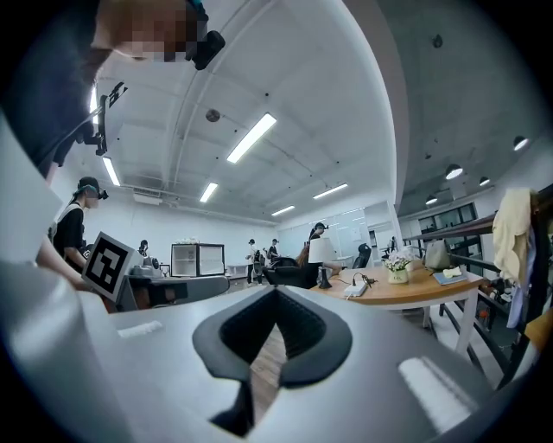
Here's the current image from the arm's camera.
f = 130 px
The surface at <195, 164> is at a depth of 321 centimeters.
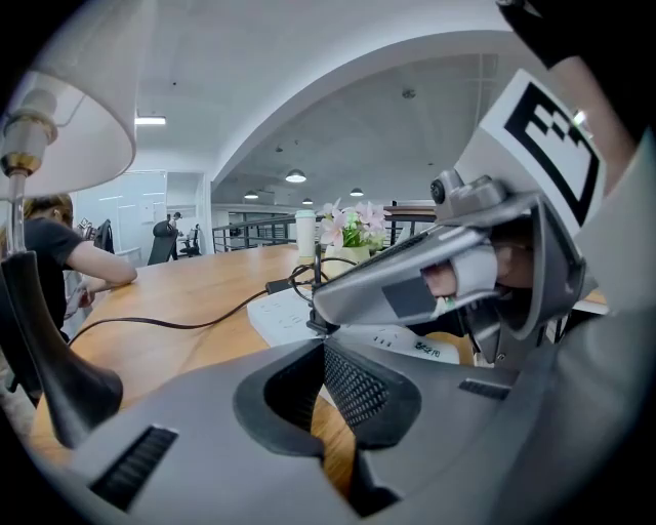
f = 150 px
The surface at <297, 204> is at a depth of 562 centimeters.
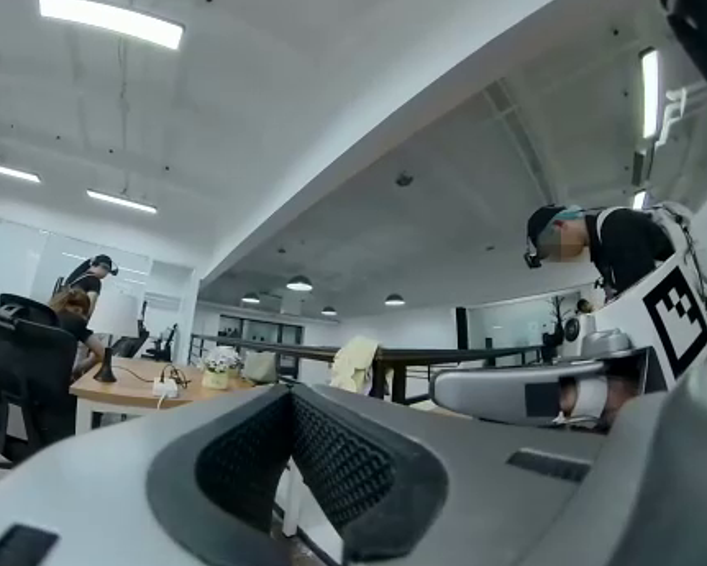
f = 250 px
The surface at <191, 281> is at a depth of 432 centimeters.
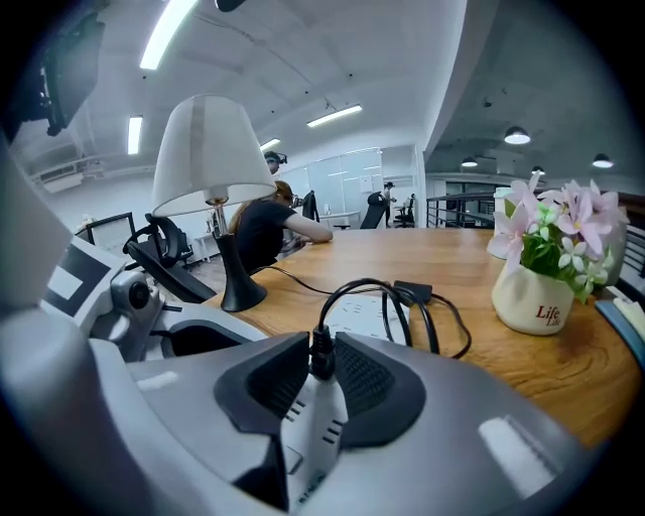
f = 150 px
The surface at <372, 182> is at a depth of 350 centimeters.
